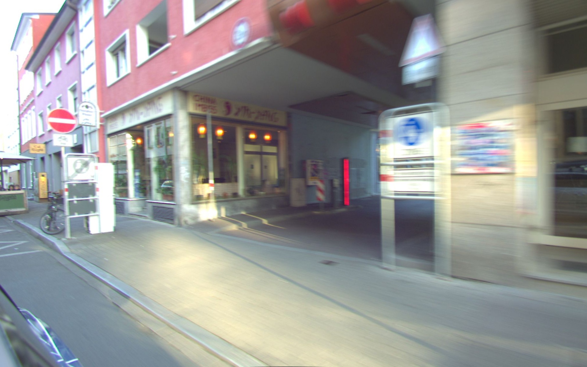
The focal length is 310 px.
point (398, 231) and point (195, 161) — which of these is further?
point (195, 161)

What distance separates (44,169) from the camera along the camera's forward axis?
2301 centimetres

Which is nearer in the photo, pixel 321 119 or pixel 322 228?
pixel 322 228

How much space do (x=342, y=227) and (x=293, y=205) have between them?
13.4 ft

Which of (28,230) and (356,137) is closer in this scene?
(28,230)

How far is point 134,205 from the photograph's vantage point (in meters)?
11.4

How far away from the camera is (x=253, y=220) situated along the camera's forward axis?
9021 millimetres

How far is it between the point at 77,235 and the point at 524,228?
31.0ft

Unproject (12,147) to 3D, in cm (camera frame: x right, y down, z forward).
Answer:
(-3100, -385, 3426)

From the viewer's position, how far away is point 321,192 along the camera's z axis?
1099 centimetres

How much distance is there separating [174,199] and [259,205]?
305 cm

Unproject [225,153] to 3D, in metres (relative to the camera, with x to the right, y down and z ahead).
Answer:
(-3.83, -1.69, 18.40)

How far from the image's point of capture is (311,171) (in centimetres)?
1240

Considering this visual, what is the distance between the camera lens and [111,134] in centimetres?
1226

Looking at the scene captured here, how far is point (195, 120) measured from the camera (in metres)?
9.21

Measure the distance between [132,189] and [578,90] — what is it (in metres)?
12.5

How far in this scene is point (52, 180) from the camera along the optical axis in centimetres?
2103

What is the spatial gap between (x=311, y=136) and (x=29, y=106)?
26.1 meters

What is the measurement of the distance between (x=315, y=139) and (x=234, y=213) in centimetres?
527

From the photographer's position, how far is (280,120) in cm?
1163

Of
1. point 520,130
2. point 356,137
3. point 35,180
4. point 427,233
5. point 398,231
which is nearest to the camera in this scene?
point 520,130

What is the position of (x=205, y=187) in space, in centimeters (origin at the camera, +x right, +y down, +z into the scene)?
(-260, 15, 957)

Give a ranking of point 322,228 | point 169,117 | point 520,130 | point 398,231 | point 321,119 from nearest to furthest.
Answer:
1. point 520,130
2. point 398,231
3. point 322,228
4. point 169,117
5. point 321,119
